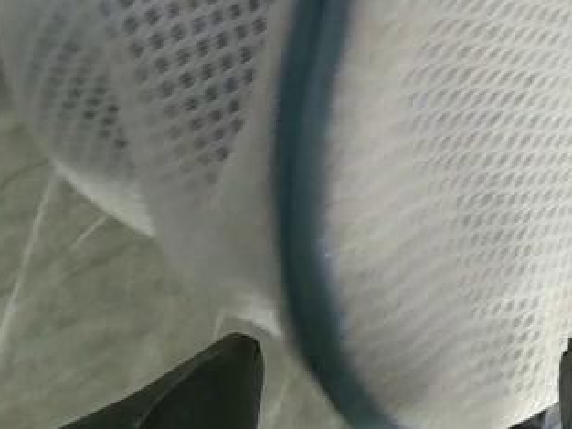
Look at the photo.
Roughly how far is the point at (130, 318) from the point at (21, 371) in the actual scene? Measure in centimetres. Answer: 3.5 cm.
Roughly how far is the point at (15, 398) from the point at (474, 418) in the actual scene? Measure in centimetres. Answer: 14.0 cm.
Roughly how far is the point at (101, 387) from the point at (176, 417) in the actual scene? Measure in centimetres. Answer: 16.5 cm.
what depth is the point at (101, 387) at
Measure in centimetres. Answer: 26.4 cm.
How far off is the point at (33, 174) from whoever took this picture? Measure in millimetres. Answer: 223 mm.
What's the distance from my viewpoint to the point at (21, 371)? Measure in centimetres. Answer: 24.2 cm.
